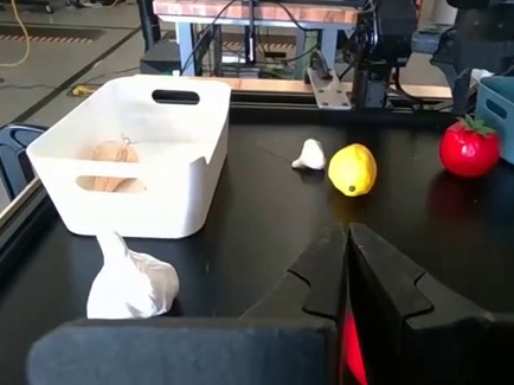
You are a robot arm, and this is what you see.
<question>Someone meant to say 'the left one' of the lemon and the red tomato at pixel (470,143), as the camera sees them, but said 'the right one' by mistake. Which did they intend, the red tomato at pixel (470,143) or the lemon?</question>
<answer>The lemon.</answer>
<question>Copying the photo's arrangement of the lemon and the red tomato at pixel (470,143) onto a shelf, which side would the red tomato at pixel (470,143) occupy, right or left?</question>
<answer>Right.</answer>
<question>If the camera pans right, does the white basket at pixel (175,133) leave the frame later or earlier than whatever is at the centre right now?</question>
<answer>Earlier.</answer>
<question>Would turning the camera left swing it toward or away from the white basket at pixel (175,133)?</question>
<answer>Toward.</answer>
